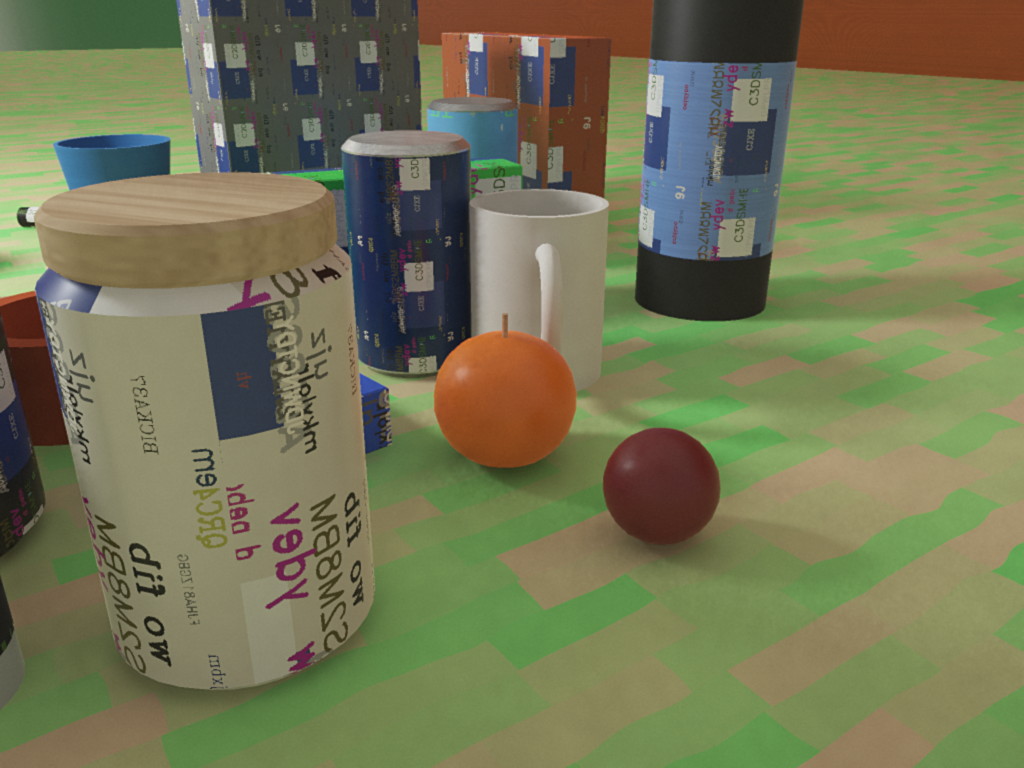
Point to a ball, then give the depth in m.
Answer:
(661, 486), 0.296 m

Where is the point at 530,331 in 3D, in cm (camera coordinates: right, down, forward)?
(0.9, -2.6, 42.8)

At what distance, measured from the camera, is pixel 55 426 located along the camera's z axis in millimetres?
387

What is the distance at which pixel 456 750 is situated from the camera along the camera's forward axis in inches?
9.06

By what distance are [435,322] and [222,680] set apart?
24.2cm

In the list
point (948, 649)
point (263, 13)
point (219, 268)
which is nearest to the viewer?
point (219, 268)

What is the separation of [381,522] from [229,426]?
0.129 m

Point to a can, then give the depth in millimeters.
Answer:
(409,247), 431 millimeters

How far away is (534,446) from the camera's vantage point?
1.148ft

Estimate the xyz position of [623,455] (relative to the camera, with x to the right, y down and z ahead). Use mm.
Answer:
(40, 26, 307)

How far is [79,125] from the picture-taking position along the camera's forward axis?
148.0 cm

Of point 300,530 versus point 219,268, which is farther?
point 300,530

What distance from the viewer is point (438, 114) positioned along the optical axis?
0.608 m

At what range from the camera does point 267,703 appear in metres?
0.245

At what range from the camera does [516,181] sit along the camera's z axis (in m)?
0.544

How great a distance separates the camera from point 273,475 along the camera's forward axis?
224mm

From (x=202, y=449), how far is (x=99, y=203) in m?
0.068

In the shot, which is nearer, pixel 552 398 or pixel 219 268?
pixel 219 268

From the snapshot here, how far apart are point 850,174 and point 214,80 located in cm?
76.8
